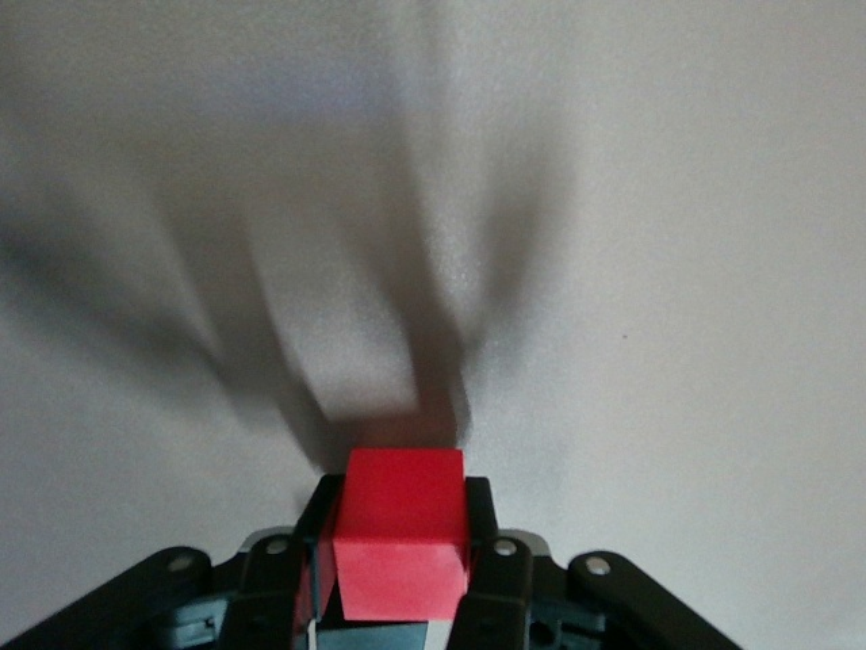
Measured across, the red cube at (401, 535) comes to 3.3 centimeters.
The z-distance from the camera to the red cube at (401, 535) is 12.9 centimeters.
